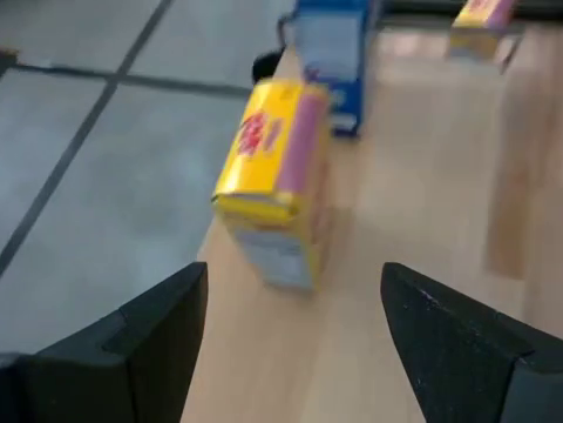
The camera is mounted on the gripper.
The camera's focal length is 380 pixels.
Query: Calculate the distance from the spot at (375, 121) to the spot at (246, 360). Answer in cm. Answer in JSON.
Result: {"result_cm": 21.4}
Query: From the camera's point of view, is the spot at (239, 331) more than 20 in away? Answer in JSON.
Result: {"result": false}
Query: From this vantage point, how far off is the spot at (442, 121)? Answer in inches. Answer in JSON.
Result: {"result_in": 12.3}
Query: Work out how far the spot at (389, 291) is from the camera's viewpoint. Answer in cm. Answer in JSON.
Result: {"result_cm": 10.2}
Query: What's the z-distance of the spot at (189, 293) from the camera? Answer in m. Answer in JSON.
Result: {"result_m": 0.085}
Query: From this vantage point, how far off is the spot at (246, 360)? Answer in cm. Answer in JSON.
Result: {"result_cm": 25.1}
